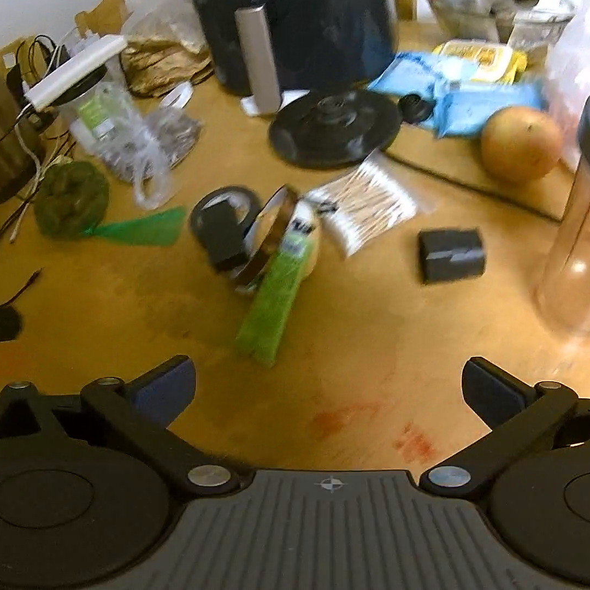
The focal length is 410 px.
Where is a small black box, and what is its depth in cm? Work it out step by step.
Location: (453, 254)
Opposite edges: (449, 228), (454, 281)
Apparent span = √((454 − 449)² + (281 − 228)²) = 53 px
True span ≈ 3.9 cm
Distance from the camera = focal length × true span / apparent span = 410 × 3.9 / 53 = 30.2 cm
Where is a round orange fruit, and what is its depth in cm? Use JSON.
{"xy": [521, 142], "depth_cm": 31.5}
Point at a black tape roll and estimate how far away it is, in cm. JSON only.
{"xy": [200, 224], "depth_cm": 37.8}
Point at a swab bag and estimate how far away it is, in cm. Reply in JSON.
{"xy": [368, 202], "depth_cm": 34.7}
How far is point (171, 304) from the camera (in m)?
0.350
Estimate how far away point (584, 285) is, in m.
0.219
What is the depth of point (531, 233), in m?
0.319
